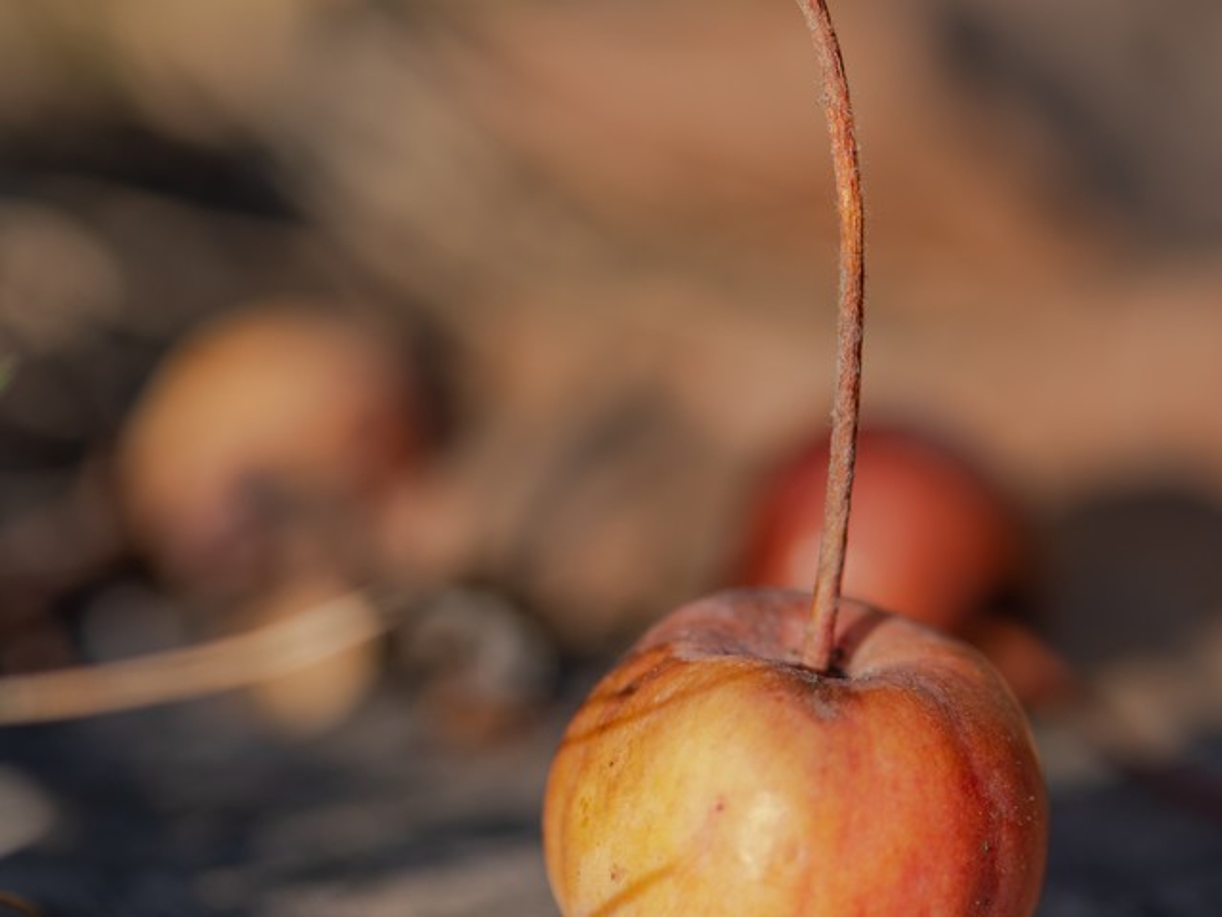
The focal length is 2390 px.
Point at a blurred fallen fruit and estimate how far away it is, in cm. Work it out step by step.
Location: (913, 545)
Edges: (779, 469), (1066, 671)
Span in the image = sqrt((1066 - 779)^2 + (671 - 469)^2) = 351 px
Actual span: about 2.3 cm
Depth = focal length * actual span / span in the image = 2390 * 2.3 / 351 = 15.7 cm
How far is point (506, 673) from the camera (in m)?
0.161
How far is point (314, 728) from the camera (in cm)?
16.3
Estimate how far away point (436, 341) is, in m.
0.205
